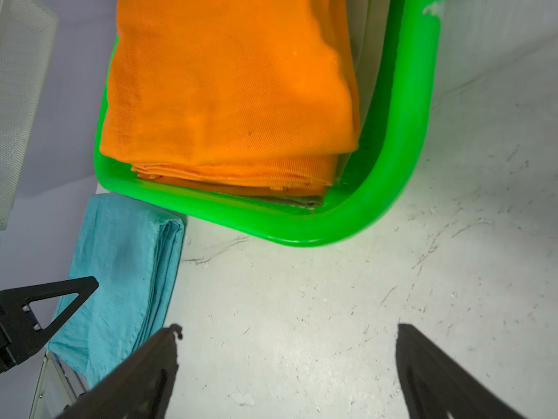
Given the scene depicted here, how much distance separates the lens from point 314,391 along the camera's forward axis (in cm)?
21.5

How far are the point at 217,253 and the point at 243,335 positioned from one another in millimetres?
98

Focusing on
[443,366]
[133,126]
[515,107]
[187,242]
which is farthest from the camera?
[187,242]

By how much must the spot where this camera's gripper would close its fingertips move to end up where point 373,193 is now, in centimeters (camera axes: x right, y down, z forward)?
(4.6, -5.7, 2.5)

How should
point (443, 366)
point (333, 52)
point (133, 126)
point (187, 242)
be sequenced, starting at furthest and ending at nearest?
point (187, 242) > point (133, 126) > point (333, 52) > point (443, 366)

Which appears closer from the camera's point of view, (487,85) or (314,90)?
(314,90)

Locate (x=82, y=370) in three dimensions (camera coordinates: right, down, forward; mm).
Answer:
(-326, 249, 396)

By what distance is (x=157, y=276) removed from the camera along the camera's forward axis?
0.344 metres

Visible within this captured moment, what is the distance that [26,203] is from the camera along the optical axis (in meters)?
0.471

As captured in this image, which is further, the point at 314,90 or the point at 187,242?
the point at 187,242

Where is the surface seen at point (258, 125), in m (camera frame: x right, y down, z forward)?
(-0.014, -0.054, 0.162)

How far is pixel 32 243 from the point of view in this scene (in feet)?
1.605

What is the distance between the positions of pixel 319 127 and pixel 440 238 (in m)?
0.126

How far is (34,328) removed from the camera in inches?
9.97

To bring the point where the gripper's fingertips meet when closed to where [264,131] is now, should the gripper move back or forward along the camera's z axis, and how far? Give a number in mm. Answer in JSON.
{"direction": "forward", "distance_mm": 63}

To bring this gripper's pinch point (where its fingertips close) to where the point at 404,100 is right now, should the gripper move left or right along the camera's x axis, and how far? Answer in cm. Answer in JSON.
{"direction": "right", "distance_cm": 5.9}

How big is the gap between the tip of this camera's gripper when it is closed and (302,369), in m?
0.160

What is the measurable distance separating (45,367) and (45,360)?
0.016 m

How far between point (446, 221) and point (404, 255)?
0.128 feet

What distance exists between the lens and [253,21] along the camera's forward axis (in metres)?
0.178

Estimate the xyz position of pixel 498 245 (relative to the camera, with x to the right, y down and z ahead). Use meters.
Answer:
(0.153, 0.023, 0.160)

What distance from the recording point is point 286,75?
157 millimetres

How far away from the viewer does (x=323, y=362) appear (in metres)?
0.215

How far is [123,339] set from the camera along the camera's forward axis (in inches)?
13.69

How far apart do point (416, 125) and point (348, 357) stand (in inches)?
7.20

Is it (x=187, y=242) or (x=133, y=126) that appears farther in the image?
(x=187, y=242)

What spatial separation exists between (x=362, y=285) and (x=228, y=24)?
0.235m
